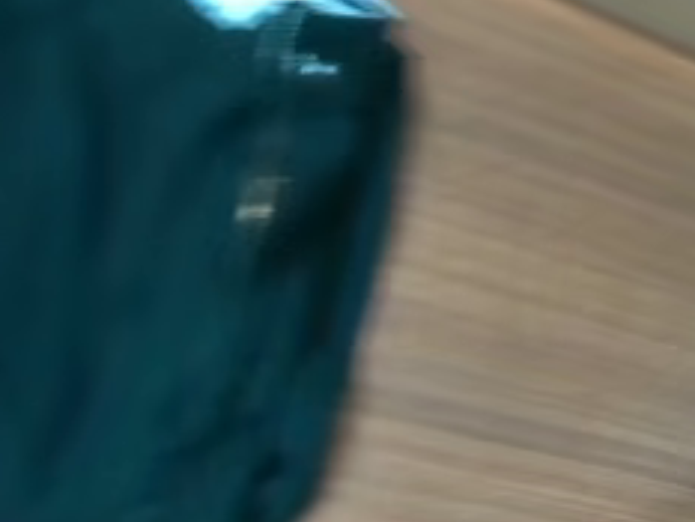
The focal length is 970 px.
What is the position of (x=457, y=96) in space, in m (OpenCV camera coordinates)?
(0.053, -0.077, 0.463)

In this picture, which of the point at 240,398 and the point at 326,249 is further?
the point at 326,249

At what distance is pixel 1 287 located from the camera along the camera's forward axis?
14.14 inches

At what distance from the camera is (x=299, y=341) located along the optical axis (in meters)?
0.37

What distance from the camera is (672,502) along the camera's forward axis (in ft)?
1.32

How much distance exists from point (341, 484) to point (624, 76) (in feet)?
0.83

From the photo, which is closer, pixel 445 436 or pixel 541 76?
pixel 445 436

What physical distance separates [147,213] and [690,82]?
0.29 metres

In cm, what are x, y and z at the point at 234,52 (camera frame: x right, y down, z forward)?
(-3.9, -7.6, 37.8)

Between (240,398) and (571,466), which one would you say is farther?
(571,466)

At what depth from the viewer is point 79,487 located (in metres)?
0.34

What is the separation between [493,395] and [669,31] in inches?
8.74

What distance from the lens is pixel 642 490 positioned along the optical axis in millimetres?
402

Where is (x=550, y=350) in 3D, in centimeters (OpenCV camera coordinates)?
(8.9, 3.9, 42.0)

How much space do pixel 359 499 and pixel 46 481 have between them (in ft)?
0.36

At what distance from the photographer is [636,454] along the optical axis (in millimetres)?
407

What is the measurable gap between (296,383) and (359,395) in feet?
0.13

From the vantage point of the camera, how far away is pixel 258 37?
378mm

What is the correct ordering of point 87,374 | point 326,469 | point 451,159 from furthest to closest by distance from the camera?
1. point 451,159
2. point 326,469
3. point 87,374

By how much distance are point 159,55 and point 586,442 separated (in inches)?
9.05

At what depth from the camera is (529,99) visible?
1.541 ft

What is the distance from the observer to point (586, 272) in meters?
0.44

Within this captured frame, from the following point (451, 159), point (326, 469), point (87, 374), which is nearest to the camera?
point (87, 374)
